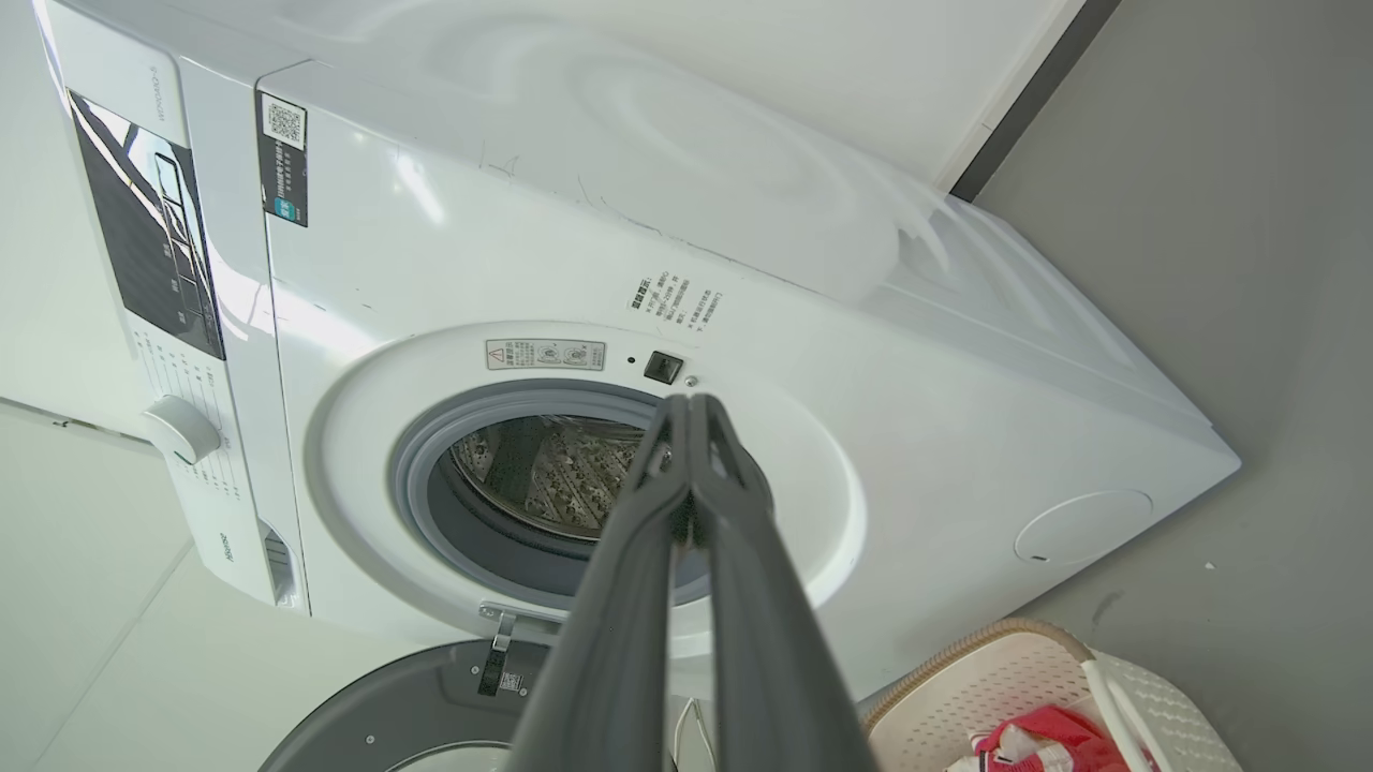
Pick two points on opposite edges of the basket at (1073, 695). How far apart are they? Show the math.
Physical size: about 23.3 cm
Edges: (884, 695), (1184, 695)
Size in the image = 1184 - 884 = 300 px
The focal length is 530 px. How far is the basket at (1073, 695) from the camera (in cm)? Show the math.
Depth = focal length * physical size / size in the image = 530 * 23.3 / 300 = 41.2 cm
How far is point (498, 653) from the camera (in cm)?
57.3
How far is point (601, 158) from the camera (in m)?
0.323
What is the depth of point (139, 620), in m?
0.922
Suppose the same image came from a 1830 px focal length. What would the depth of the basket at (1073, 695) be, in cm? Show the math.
Depth = focal length * physical size / size in the image = 1830 * 23.3 / 300 = 142.1 cm
